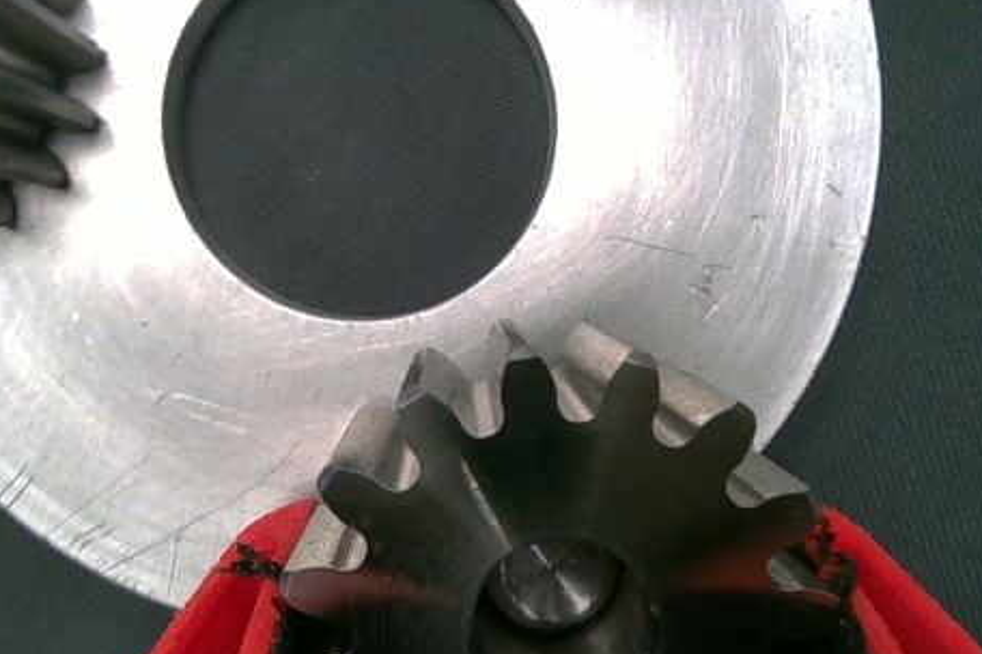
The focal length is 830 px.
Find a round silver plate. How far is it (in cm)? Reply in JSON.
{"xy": [132, 399], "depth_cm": 10.8}
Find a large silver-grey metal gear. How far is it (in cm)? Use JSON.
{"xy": [558, 564], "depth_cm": 7.9}
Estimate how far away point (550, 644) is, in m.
0.076
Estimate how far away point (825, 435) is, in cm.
12.0
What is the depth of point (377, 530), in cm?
6.9
